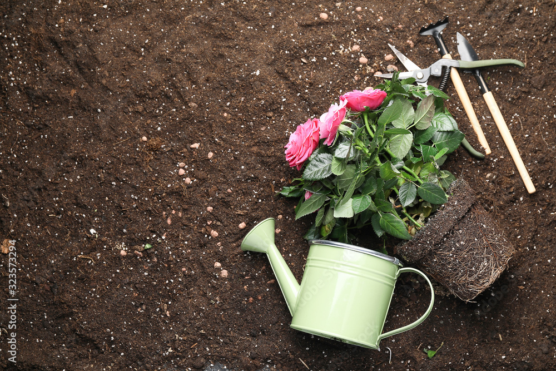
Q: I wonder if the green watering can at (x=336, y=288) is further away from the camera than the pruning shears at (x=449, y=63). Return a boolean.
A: False
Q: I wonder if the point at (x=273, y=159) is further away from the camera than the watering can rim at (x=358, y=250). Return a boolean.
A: True
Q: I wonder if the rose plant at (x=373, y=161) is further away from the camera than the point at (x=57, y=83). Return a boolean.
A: False
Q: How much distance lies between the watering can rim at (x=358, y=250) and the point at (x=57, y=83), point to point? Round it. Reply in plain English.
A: Estimated: 51 cm.
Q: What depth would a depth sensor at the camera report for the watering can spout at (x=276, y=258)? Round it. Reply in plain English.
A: 67 cm.
